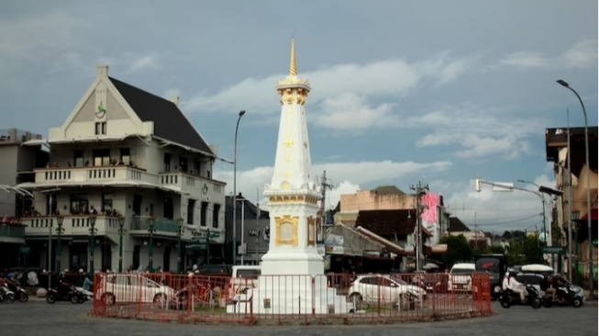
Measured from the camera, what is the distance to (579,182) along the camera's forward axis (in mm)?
57281

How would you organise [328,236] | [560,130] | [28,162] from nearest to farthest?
[28,162]
[328,236]
[560,130]

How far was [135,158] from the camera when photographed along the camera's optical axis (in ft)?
156

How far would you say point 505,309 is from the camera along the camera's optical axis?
31062mm

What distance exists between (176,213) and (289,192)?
81.1 ft

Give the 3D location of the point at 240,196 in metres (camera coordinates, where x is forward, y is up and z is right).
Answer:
(65.25, -2.27, -4.77)

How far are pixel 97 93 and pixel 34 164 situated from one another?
6.87 m

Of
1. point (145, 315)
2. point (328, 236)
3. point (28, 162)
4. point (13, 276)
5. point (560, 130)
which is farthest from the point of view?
point (560, 130)

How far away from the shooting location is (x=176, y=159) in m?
51.4

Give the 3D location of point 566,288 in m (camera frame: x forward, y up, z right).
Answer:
(34.00, -5.11, 11.31)

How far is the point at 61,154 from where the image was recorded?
4941cm

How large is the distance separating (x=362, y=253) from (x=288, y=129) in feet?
132

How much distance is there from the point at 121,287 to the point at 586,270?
1380 inches

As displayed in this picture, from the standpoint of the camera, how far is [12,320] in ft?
75.1

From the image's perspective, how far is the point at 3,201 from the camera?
161 ft

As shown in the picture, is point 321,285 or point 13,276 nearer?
point 321,285

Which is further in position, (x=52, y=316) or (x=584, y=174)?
(x=584, y=174)

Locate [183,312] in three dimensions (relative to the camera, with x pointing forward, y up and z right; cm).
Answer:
(2364, -426, -340)

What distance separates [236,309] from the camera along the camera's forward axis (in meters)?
24.5

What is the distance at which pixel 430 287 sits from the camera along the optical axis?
1056 inches

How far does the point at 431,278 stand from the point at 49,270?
2587 cm

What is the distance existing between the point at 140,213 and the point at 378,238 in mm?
33589

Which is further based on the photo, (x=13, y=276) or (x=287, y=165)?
(x=13, y=276)
